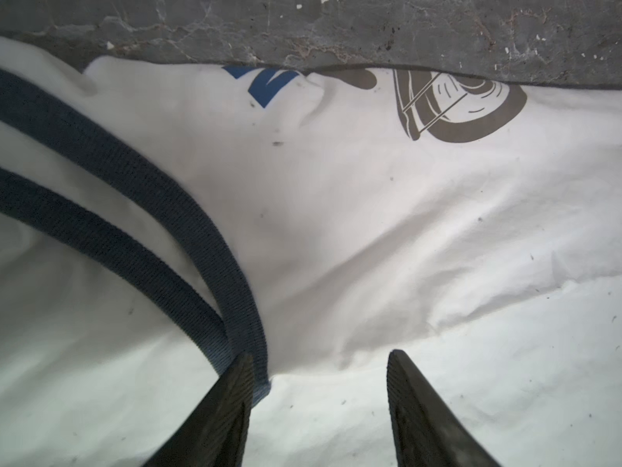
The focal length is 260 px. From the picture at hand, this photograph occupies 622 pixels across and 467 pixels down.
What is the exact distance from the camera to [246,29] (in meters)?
0.135

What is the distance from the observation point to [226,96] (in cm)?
13.3

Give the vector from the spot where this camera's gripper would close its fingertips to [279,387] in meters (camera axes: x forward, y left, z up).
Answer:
(0.047, 0.021, -0.029)

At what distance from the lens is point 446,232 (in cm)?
15.6

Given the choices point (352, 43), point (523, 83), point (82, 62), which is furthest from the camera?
point (523, 83)

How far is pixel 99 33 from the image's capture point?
122mm

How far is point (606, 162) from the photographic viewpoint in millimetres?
189

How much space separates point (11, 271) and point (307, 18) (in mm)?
181

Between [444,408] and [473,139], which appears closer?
[444,408]

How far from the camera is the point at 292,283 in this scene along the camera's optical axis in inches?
5.61

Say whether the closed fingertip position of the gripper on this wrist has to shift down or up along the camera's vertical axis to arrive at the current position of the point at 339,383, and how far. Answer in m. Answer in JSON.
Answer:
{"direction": "down", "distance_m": 0.030}

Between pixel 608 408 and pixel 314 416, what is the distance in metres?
0.240

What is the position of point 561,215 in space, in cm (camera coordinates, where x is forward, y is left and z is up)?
(17.8, -17.8, 1.2)

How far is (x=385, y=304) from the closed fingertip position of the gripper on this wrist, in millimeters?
67

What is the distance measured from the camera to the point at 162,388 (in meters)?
0.131

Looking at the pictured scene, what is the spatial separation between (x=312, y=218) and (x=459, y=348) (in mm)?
120

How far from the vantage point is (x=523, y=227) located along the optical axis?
16.9 centimetres

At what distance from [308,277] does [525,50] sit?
0.211 m

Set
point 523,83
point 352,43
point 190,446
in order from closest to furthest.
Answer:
point 190,446 < point 352,43 < point 523,83

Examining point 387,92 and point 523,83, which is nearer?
point 387,92

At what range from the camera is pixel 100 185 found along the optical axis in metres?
0.124

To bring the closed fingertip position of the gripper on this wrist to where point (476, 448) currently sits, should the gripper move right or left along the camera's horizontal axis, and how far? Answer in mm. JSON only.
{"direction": "right", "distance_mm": 30}

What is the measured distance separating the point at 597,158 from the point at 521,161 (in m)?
0.076

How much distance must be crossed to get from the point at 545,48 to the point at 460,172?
0.119 metres

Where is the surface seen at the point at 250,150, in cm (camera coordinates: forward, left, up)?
(13.5, 3.1, 4.0)

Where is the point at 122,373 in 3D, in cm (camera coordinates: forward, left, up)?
(12.7, 8.8, -6.1)
